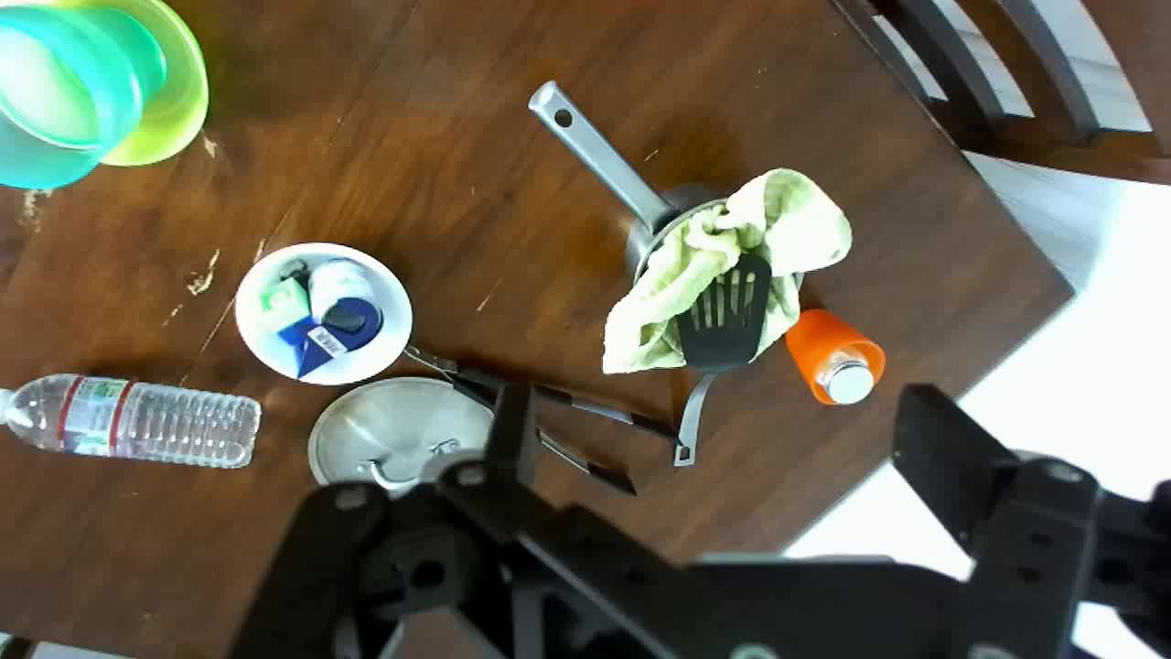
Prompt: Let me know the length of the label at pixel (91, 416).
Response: 61 millimeters

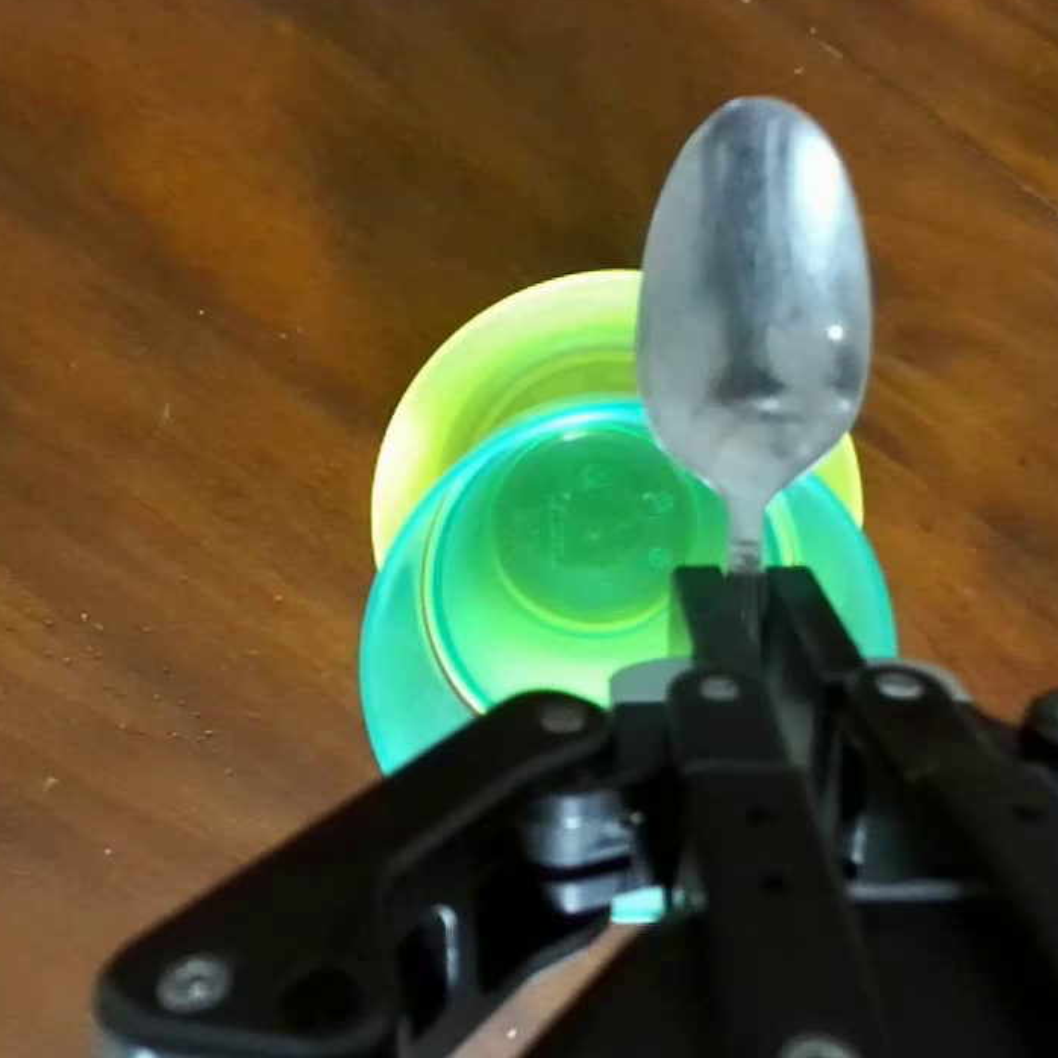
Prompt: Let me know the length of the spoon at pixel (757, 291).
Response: 69 millimeters

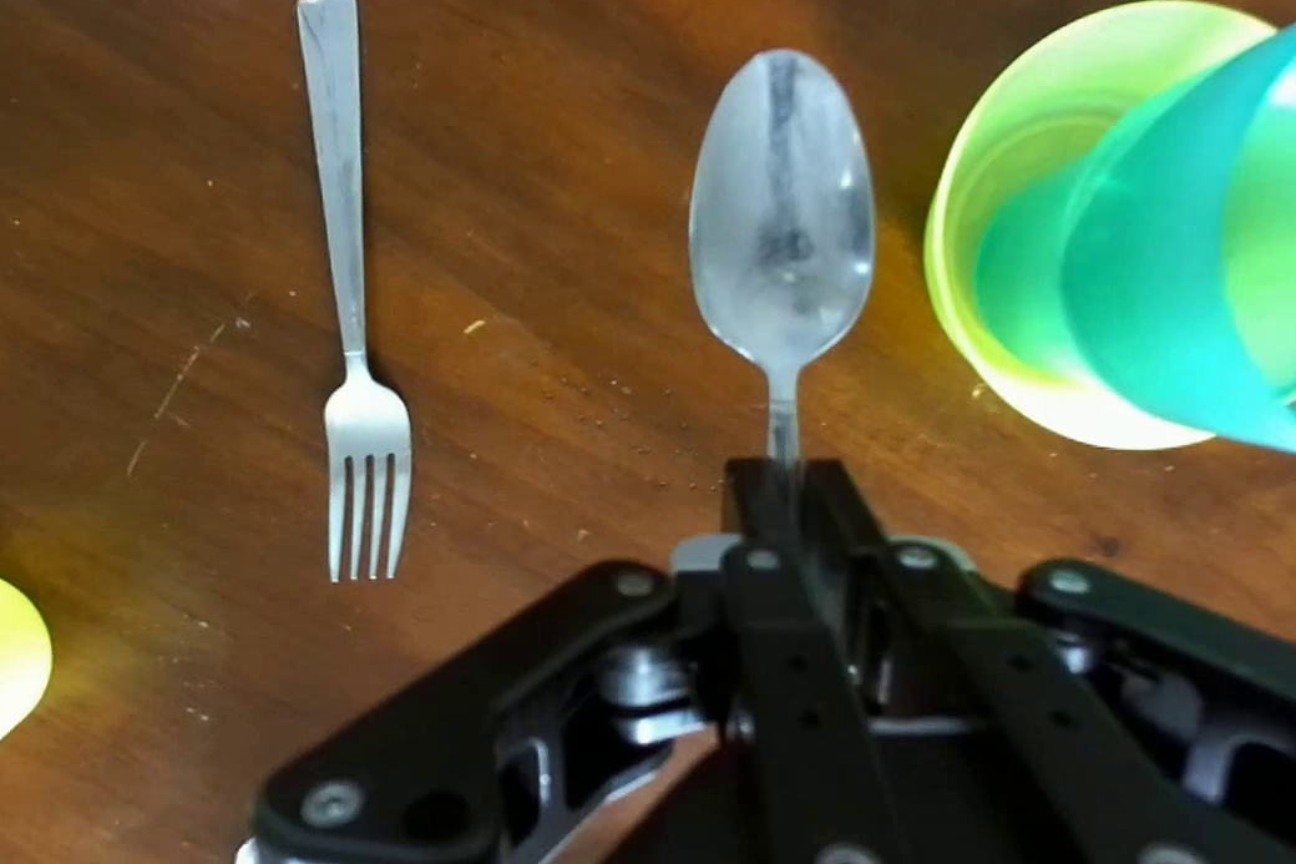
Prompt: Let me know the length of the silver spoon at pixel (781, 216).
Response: 76 millimeters

